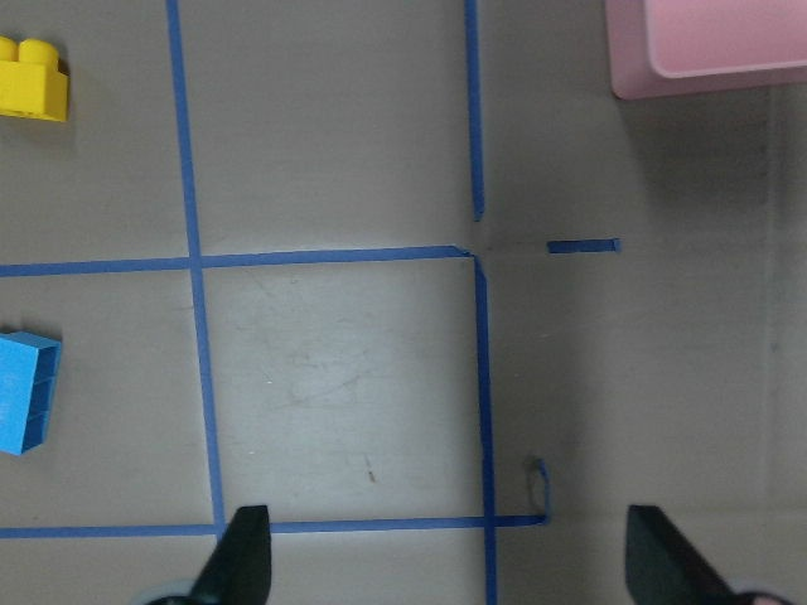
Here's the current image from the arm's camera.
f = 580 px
Q: Align with the blue block seen at (29, 358): left or right?
A: left
Q: Along the approach vector, what's the offset from the TCP to the blue block seen at (29, 358)? Round it.
A: 31 centimeters
